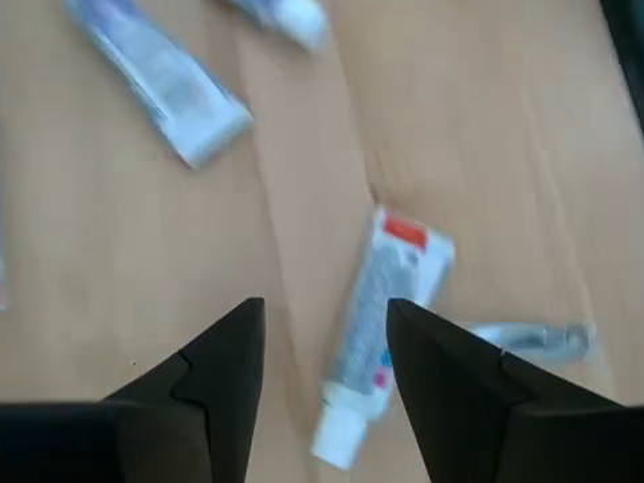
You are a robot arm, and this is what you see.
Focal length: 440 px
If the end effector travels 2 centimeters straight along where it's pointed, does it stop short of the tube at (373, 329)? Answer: yes
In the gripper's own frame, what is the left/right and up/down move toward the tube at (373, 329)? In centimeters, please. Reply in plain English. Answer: Shift 2.3 centimeters right and 3.5 centimeters down.
